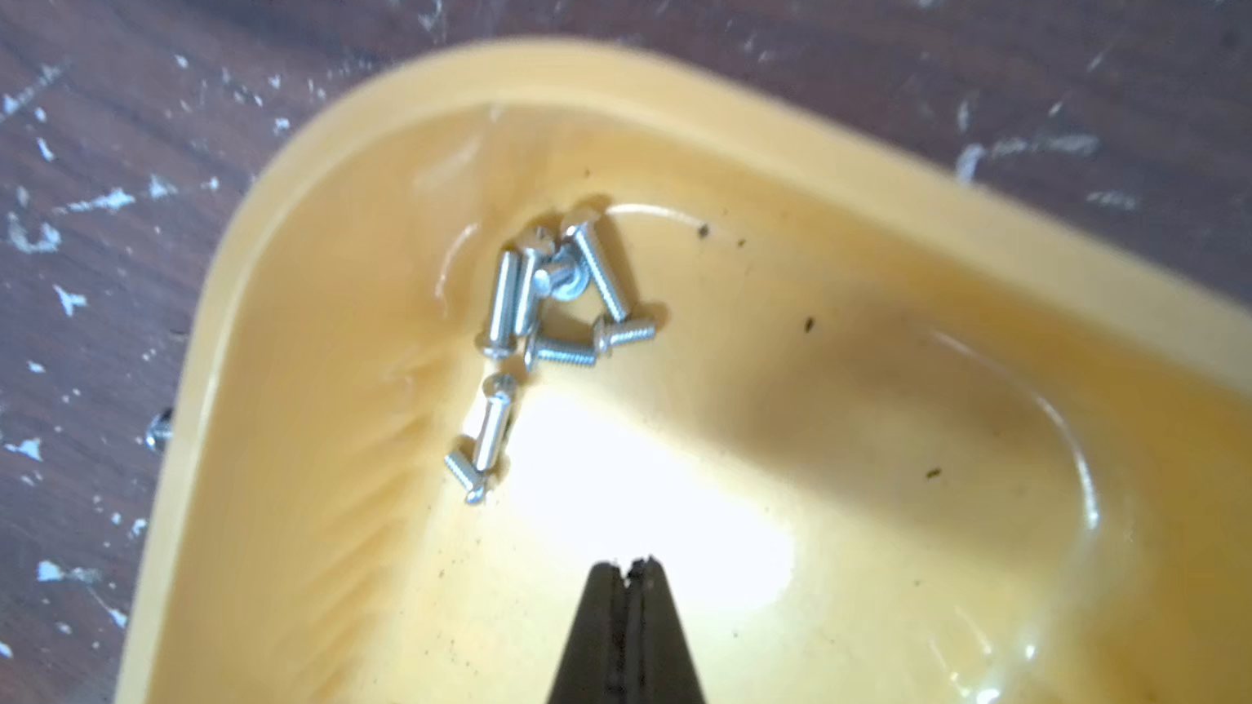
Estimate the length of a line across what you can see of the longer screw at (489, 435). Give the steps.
Real size ≈ 2.6 cm
Edges: (481, 475), (502, 372)
Size in the image = sqrt((502 - 481)^2 + (475 - 372)^2) = 105 px
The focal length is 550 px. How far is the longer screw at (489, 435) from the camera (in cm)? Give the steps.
Depth = focal length * real size / size in the image = 550 * 2.6 / 105 = 13.6 cm
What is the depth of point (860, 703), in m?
0.13
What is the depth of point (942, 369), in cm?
11.2
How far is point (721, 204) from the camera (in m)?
0.12
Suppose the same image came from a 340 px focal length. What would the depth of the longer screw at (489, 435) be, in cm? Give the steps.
Depth = focal length * real size / size in the image = 340 * 2.6 / 105 = 8.4 cm
